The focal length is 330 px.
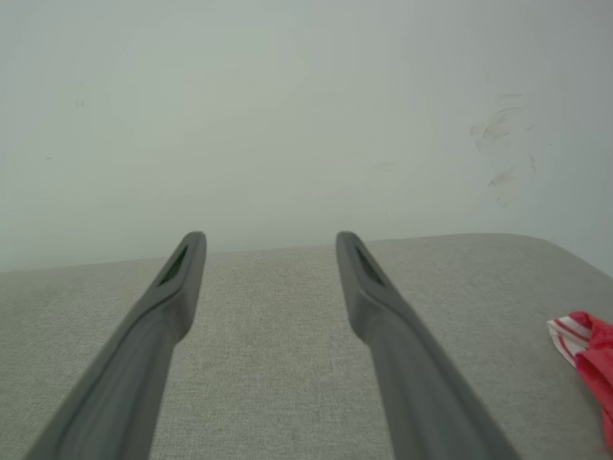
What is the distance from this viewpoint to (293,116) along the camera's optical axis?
0.575 metres

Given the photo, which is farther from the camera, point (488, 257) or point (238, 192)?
point (238, 192)

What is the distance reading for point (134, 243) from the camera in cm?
66.7

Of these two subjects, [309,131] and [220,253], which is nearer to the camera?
[220,253]

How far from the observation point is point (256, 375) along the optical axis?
0.267 m

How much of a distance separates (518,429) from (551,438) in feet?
0.060

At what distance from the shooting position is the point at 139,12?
496mm

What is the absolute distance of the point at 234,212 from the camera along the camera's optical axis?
64.4 cm

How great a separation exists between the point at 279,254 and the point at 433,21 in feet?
1.426

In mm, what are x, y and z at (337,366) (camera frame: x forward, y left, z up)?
(273, -25, -111)

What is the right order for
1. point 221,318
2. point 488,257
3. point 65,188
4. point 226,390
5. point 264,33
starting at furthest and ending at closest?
point 65,188 → point 264,33 → point 488,257 → point 221,318 → point 226,390

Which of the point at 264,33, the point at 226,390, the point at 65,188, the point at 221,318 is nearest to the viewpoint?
the point at 226,390

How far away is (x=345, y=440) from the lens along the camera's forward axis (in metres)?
0.220

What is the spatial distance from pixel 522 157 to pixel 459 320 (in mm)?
441

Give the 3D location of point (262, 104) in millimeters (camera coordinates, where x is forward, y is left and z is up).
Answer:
(565, 77, 219)

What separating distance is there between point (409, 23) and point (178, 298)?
1.946 ft

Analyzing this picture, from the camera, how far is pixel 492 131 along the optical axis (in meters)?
0.599

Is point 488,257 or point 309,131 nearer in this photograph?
point 488,257

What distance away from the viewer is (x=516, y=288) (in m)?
0.364

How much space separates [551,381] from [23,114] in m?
0.845

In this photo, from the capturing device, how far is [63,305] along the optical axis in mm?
374

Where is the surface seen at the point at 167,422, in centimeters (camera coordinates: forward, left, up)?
(23.1, 10.3, -14.2)

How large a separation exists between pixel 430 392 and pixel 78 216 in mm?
769
